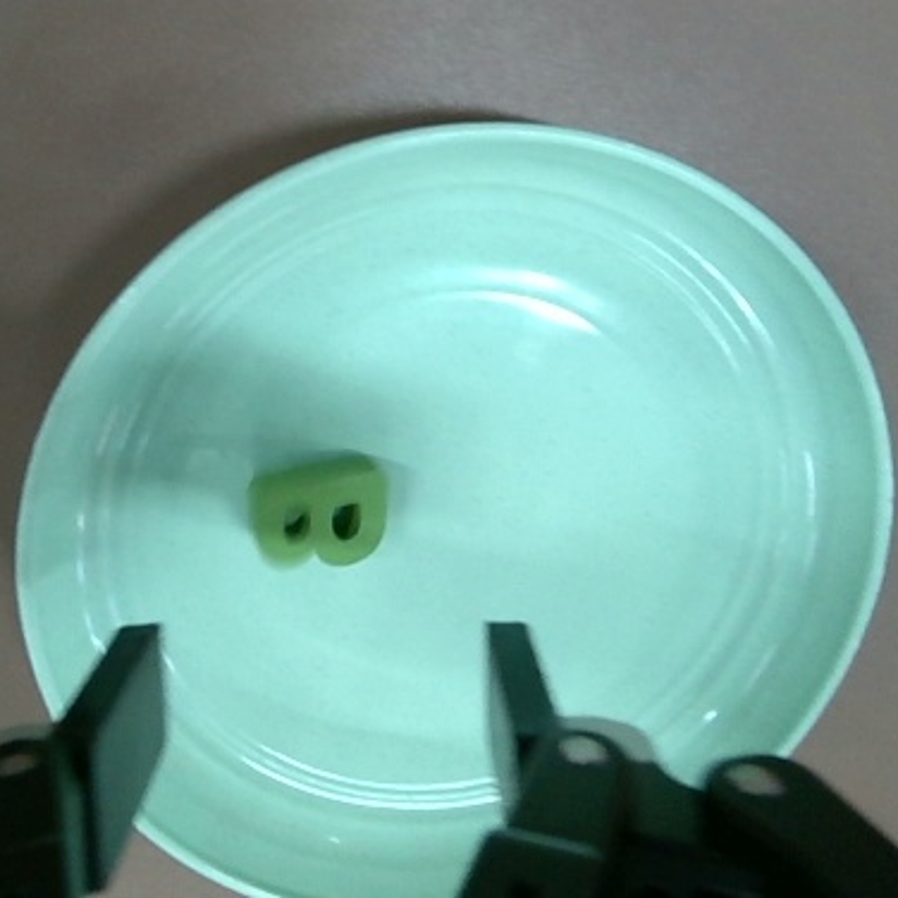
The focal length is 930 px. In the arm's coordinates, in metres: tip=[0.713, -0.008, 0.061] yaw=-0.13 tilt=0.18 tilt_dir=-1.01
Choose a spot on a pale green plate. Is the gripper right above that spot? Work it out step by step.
Pale green plate: pixel (607, 385)
Going straight down, the gripper lands at: (308, 545)
Gap right in the picture ≈ 0.071 m
Gap up in the picture ≈ 0.030 m
Picture right, in the arm's axes = (cos(yaw), sin(yaw)) = (cos(-0.13), sin(-0.13)) = (0.992, -0.130)
Picture up, in the arm's axes = (-sin(yaw), cos(yaw)) = (0.130, 0.992)
Move = gap right × picture right + gap up × picture up = 0.071 × (0.992, -0.130) + 0.030 × (0.130, 0.992) = (0.074, 0.021) m
Goal = tip + move = (0.713, -0.008) + (0.074, 0.021) = (0.787, 0.013) m
Distance to move = √(0.074² + 0.021²) = 0.077 m
Lined up (within 0.02 m)? 0.077 ≥ 0.02, so no
